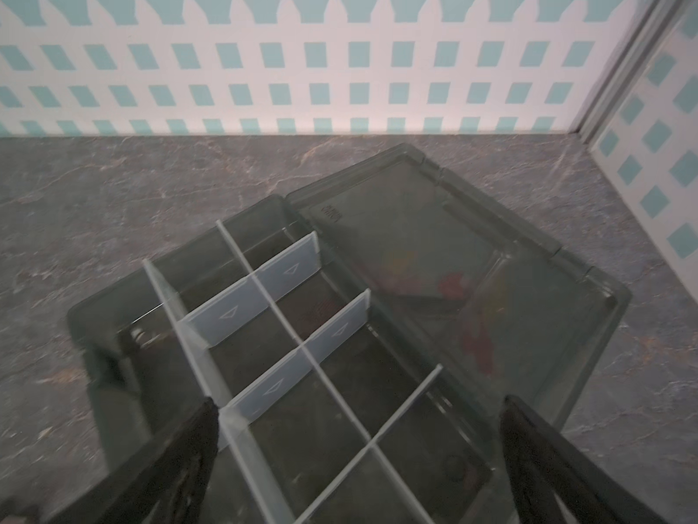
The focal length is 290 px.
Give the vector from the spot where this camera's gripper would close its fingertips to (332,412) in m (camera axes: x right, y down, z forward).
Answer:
(-0.015, 0.063, 0.139)

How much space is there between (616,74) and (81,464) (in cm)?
69.4

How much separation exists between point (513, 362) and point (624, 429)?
8.6 centimetres

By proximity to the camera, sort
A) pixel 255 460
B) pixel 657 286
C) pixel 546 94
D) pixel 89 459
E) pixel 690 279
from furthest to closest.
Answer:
pixel 546 94, pixel 690 279, pixel 657 286, pixel 89 459, pixel 255 460

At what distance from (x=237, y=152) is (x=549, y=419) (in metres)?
0.459

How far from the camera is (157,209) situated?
370 mm

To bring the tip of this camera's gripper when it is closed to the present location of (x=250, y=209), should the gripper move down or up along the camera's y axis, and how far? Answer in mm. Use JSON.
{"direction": "up", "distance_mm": 96}

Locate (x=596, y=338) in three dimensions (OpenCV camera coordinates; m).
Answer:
(0.224, 0.064, 0.259)

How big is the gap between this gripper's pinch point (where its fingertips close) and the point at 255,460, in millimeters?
150

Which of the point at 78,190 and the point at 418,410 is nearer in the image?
the point at 418,410

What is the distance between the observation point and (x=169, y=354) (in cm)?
26.4

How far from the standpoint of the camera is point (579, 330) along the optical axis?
0.864ft

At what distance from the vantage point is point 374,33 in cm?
37.7

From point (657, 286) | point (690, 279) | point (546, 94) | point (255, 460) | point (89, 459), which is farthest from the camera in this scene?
point (546, 94)

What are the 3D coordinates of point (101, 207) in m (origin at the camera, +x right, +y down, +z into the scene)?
(-0.309, -0.065, 0.375)

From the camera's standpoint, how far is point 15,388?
0.259 m

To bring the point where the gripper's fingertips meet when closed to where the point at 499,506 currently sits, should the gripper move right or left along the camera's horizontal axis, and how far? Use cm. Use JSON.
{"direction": "right", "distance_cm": 10.0}

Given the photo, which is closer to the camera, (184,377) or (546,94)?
(184,377)

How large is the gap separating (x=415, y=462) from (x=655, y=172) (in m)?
0.446

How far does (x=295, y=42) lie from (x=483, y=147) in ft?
0.973

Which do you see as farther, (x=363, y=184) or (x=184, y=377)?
(x=363, y=184)

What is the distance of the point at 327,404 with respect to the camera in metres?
0.238

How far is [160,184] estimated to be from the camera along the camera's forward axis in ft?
1.291

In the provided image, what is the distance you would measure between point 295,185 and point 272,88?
0.542 ft

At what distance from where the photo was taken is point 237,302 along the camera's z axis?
9.75 inches

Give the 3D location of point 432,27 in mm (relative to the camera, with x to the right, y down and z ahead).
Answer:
(110, -287, 369)

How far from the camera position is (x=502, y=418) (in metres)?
0.095
